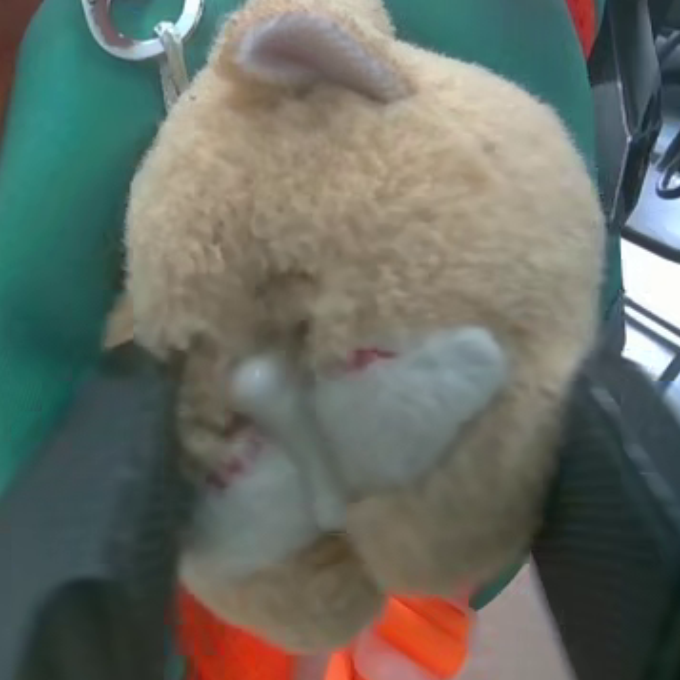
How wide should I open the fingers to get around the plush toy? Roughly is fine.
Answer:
5 centimetres
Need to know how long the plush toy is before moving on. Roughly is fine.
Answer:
7 centimetres
